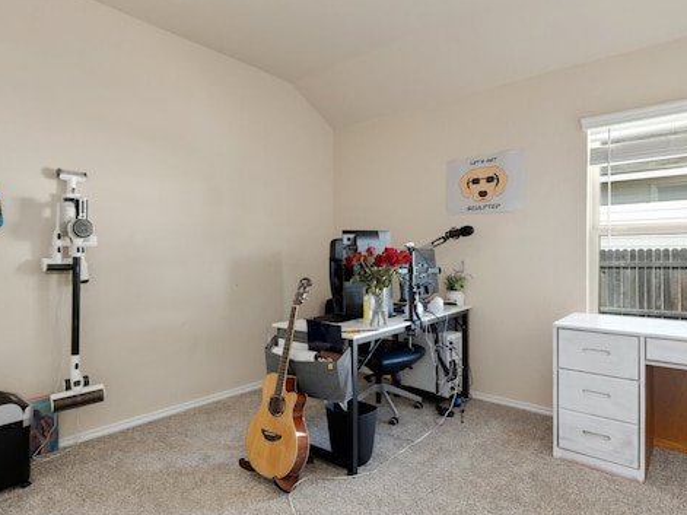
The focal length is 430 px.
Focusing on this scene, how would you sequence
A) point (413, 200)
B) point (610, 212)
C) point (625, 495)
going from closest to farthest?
point (625, 495)
point (610, 212)
point (413, 200)

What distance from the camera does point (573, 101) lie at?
3083 mm

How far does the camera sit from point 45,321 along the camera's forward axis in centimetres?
249

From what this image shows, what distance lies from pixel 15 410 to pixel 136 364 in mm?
894

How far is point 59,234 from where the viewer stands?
7.99ft

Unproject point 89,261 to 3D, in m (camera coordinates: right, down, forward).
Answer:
(-1.62, 0.03, 2.67)

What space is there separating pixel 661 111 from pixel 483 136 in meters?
1.10

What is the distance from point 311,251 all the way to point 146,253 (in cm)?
163

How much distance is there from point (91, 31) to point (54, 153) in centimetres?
84

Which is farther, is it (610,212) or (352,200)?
(352,200)

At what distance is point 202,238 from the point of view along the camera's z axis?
3282mm

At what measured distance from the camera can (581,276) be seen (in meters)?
3.05

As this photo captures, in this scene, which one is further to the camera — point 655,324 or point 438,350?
point 438,350

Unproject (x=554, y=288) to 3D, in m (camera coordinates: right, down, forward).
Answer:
(1.49, 0.22, 3.17)

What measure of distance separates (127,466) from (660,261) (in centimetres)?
349

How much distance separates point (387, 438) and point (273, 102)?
2.88m

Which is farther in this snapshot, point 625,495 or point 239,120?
point 239,120

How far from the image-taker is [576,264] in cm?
308

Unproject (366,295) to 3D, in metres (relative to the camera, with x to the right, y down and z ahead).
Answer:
(0.13, 0.23, 2.60)

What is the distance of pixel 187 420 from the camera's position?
297cm

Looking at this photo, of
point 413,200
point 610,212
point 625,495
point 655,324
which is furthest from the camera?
point 413,200

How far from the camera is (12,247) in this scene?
236 cm

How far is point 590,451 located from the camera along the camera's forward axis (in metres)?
2.43
